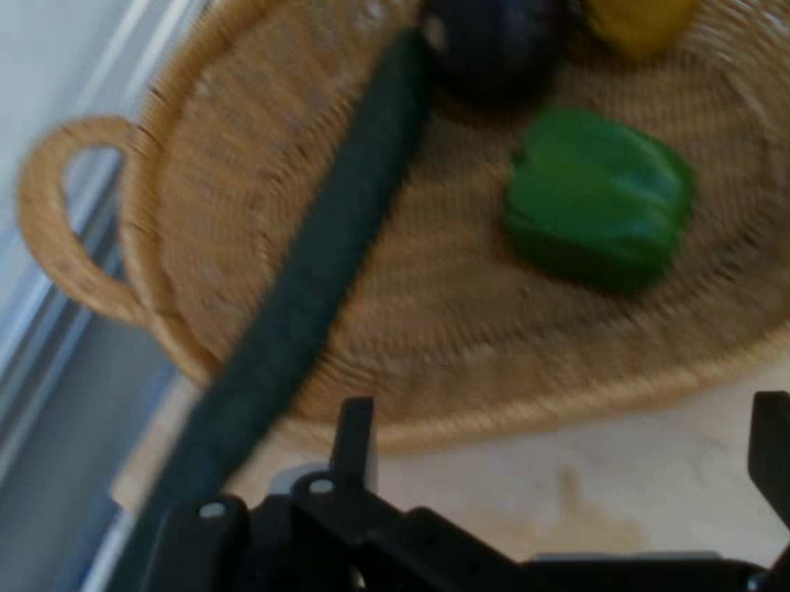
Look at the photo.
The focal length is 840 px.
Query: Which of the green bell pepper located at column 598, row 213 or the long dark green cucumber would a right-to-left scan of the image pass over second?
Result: the long dark green cucumber
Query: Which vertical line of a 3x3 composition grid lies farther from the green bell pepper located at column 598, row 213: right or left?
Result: left
